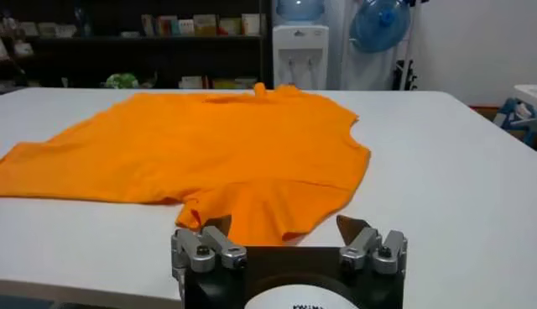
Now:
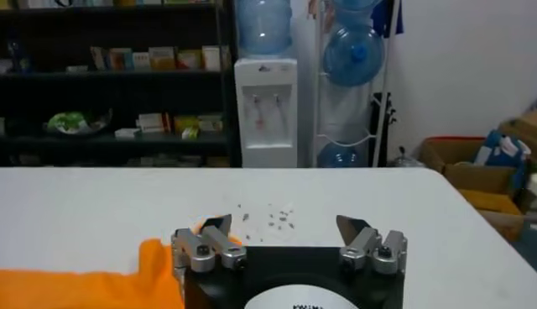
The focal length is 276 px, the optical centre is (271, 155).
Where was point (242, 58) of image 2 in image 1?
[279, 24]
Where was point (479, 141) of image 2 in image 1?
[493, 110]
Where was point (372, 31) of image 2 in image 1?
out of view
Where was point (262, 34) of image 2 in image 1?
[298, 2]
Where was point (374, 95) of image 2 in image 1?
[397, 62]
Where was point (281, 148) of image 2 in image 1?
hidden
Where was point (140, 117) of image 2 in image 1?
[183, 80]
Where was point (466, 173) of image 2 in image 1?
hidden
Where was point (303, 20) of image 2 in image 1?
out of view
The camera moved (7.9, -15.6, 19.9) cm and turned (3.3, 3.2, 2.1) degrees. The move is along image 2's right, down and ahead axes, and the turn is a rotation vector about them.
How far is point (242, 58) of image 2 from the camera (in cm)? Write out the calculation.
Same point in image 1: (279, 24)
Lens distortion: small
Corrected for the turn = (279, 24) rotated by (-3.3, -3.2, -2.1) degrees = (259, 43)
Shift in x = 259 − 242 = 17 px
Pixels from centre = 259 − 271 = -12 px
Depth = (focal length × move right − pixels from centre × move ahead) ÷ shift = (276 × 7.9 − (-12) × 19.9) ÷ 17 = (2180.4 − (-238.8)) ÷ 17 = 2419.2 ÷ 17 = 142.3 cm
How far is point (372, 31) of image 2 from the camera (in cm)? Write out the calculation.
Same point in image 1: out of view, so can't triangulate
Estimated depth ≈ 122.4 cm
